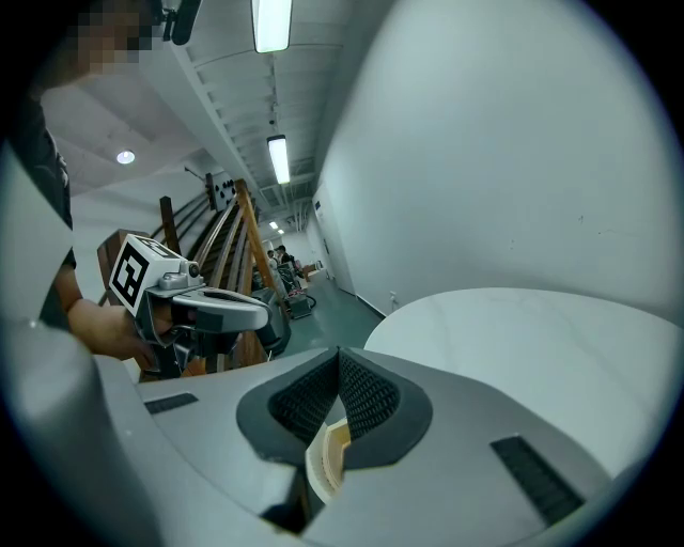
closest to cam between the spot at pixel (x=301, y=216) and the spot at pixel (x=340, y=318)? spot at pixel (x=340, y=318)
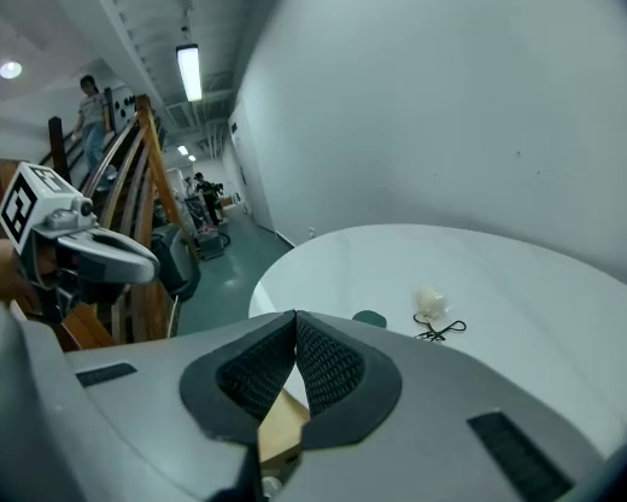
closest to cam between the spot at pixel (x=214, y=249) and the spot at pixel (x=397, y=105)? spot at pixel (x=397, y=105)
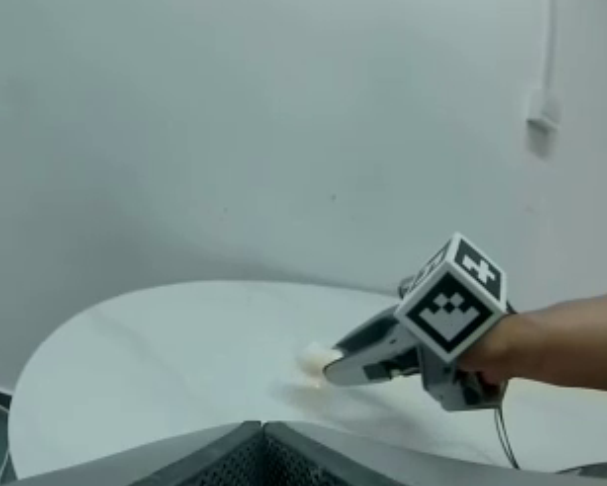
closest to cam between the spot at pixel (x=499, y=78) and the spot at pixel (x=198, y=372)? spot at pixel (x=198, y=372)
